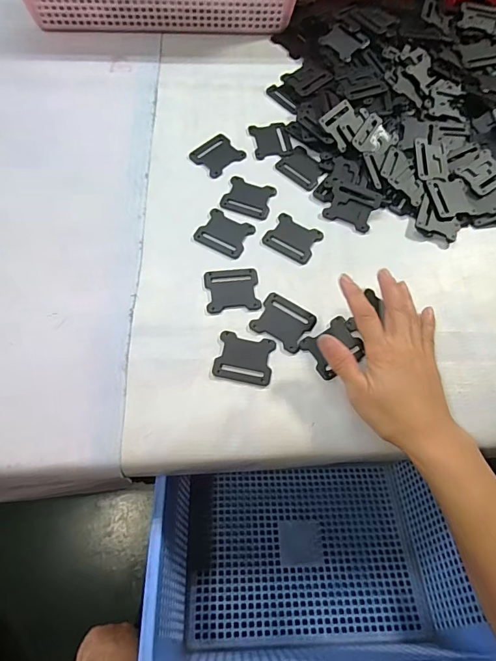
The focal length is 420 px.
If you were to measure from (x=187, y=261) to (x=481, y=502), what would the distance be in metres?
0.316

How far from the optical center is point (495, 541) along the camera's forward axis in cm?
28.2

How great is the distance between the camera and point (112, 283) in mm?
400

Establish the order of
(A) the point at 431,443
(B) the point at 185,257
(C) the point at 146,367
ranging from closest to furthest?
1. (A) the point at 431,443
2. (C) the point at 146,367
3. (B) the point at 185,257

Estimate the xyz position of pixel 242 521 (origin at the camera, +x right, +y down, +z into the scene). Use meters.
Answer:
(-0.006, 0.220, 0.486)

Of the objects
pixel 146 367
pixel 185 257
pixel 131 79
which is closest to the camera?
pixel 146 367

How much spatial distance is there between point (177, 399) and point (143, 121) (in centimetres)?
33.7

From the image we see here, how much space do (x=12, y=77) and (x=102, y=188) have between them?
222 mm

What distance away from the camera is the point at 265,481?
1.689ft

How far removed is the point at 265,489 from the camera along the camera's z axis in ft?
1.674

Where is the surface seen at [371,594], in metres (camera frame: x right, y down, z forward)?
(0.131, 0.281, 0.449)

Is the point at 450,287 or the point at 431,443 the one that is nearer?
the point at 431,443

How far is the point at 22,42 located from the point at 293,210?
43.0 centimetres

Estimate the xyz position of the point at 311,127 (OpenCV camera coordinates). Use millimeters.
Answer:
(70, -226, 467)

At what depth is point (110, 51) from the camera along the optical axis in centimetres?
54.3

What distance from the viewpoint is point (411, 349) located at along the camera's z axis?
349 mm

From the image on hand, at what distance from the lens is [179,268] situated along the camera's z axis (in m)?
0.413

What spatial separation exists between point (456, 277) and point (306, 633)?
389 millimetres

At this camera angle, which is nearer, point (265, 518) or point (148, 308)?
point (148, 308)

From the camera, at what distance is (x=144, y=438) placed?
0.347 m

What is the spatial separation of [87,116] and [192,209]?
18.5 cm

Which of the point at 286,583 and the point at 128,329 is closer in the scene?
the point at 128,329

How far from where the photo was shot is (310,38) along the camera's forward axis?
22.04 inches
